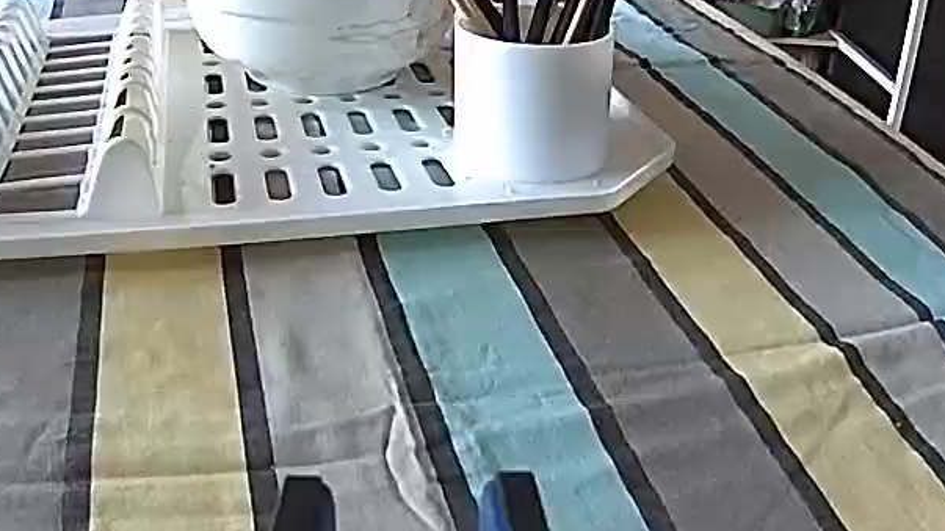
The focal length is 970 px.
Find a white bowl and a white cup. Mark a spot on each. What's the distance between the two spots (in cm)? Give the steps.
White bowl: at (323, 0), depth: about 43.0 cm
White cup: at (533, 107), depth: about 38.3 cm
Offset across the image: about 10.5 cm
Depth offset = 43.0 - 38.3 = 4.7 cm
Straight-line distance = sqrt(offset across the image^2 + depth offset^2) = sqrt(10.5^2 + 4.7^2) = 11.5 cm
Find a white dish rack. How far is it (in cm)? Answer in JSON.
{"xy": [27, 135], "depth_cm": 43.7}
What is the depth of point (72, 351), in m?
0.305
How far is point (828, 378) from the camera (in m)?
0.307
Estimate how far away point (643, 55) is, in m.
0.588
